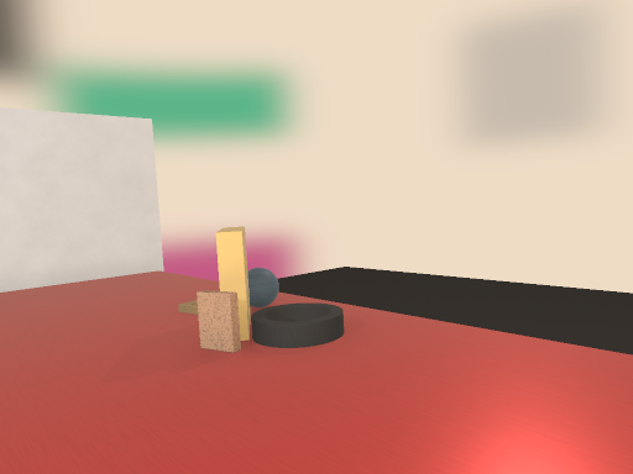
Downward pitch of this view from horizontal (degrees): 4
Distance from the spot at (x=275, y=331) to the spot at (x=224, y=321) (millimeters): 51
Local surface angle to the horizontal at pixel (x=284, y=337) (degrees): 90
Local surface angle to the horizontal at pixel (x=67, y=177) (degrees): 90
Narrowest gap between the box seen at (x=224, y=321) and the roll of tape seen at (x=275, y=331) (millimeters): 23
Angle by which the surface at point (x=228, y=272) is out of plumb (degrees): 0
